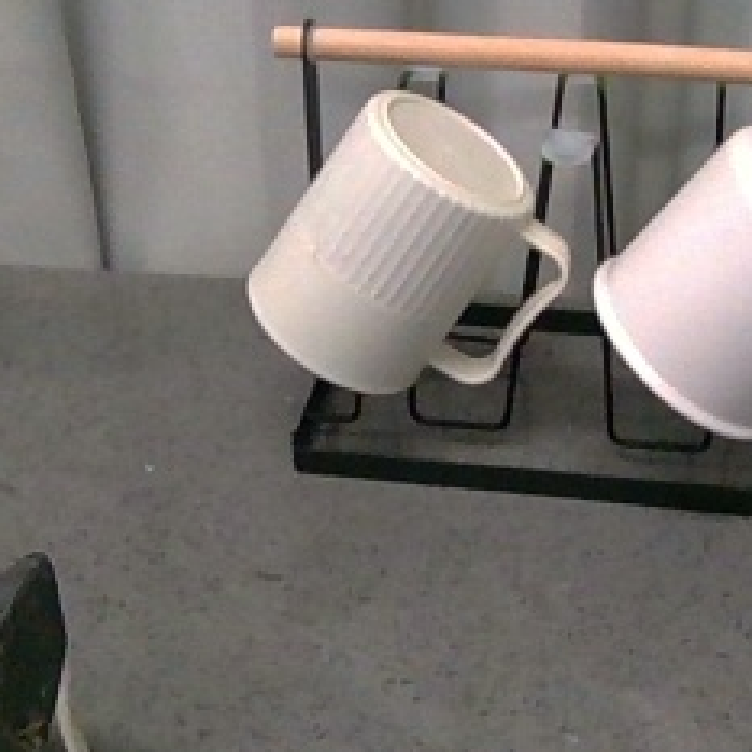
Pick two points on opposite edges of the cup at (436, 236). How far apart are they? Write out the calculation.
Physical size ≈ 11.3 cm
Endpoints: (338, 383), (498, 144)
Apparent size = √((498 − 338)² + (383 − 144)²) = 288 px
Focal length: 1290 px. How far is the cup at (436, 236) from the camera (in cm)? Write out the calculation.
Distance = focal length × physical size / apparent size = 1290 × 11.3 / 288 = 50.6 cm
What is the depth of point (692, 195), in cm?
48.0
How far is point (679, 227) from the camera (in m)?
0.479
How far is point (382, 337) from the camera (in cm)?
50.0
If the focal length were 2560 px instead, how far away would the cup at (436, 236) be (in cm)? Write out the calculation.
Distance = focal length × physical size / apparent size = 2560 × 11.3 / 288 = 100.4 cm
